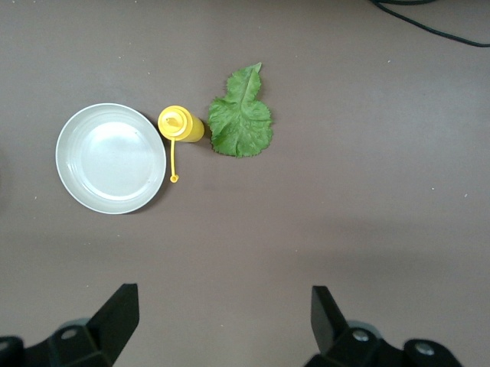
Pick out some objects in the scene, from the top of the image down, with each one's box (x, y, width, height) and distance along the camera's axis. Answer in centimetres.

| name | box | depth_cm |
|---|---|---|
| green leaf | [208, 63, 65, 95] | 53.3 |
| white plate | [56, 103, 110, 111] | 54.7 |
| yellow squeeze bottle | [158, 106, 46, 77] | 39.4 |

